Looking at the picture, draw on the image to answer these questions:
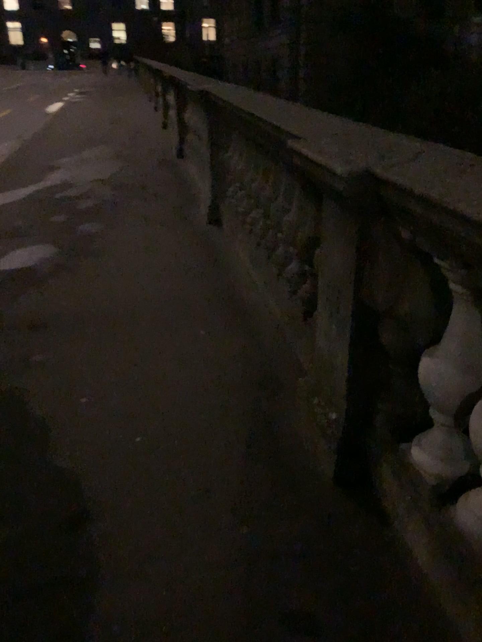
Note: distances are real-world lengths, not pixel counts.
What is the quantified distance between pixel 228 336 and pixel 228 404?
613 mm

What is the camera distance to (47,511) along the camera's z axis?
5.87 feet

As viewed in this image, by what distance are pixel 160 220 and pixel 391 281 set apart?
3.59 metres

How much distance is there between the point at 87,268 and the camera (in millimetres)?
3881

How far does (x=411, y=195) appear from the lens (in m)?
1.22

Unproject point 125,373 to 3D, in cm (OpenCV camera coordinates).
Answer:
(-55, 29, 255)

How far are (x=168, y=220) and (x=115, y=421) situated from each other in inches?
118

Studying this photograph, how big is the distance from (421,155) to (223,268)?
2288 mm

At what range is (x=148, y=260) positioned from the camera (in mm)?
3943

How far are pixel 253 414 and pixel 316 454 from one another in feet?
1.20

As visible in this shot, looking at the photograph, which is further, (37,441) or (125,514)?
(37,441)

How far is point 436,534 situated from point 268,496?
0.59 m

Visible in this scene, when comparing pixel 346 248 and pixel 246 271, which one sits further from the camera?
pixel 246 271

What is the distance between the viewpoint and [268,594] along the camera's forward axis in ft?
4.82

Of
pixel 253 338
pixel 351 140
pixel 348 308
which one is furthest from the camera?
pixel 253 338

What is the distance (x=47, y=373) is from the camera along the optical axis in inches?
102

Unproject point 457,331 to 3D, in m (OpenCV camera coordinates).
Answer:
(0.55, 0.04, 1.36)

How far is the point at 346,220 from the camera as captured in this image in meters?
1.60

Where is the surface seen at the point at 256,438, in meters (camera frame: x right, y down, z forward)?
(0.06, 0.49, 2.09)

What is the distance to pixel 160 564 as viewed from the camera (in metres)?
1.57

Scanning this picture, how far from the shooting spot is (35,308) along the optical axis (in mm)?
3307

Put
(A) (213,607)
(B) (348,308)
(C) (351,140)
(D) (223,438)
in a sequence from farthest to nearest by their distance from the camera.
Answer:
1. (D) (223,438)
2. (C) (351,140)
3. (B) (348,308)
4. (A) (213,607)
